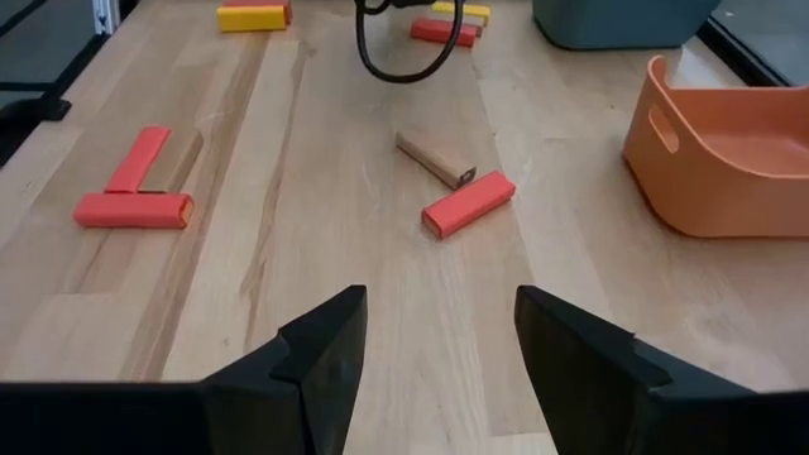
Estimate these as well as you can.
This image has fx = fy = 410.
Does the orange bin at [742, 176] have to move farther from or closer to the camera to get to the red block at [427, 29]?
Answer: farther
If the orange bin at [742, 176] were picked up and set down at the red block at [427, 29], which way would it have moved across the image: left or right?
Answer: left
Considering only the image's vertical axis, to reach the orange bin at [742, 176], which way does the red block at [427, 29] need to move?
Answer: down
